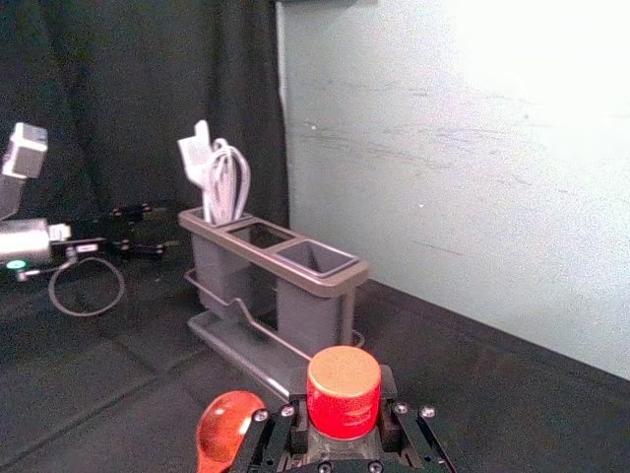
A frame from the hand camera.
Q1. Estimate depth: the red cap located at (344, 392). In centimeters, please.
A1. 12 cm

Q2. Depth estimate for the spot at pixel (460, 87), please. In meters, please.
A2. 0.74 m

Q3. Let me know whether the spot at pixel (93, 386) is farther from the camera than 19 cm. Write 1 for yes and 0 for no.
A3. 1

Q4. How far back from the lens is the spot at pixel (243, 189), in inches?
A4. 16 in

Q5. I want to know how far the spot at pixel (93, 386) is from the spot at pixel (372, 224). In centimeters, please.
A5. 71 cm

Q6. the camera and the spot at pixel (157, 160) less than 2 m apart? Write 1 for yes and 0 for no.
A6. 1

